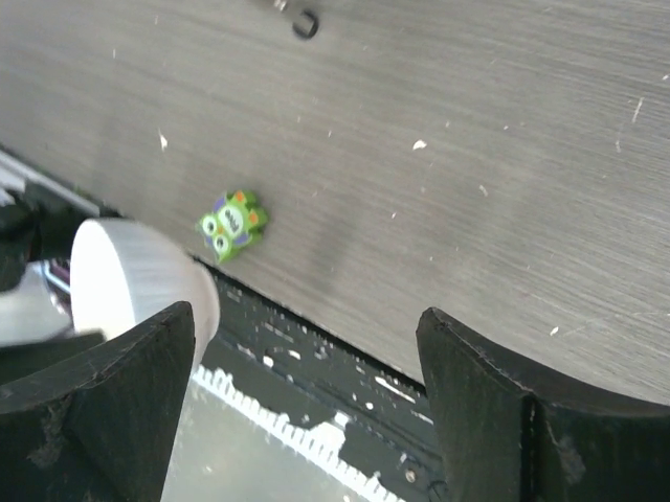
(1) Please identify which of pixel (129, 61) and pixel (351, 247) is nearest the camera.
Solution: pixel (351, 247)
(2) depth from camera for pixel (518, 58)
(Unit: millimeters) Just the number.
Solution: 349
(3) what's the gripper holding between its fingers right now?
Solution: nothing
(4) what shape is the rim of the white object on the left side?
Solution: the rim looks round, like an oval from this angle.
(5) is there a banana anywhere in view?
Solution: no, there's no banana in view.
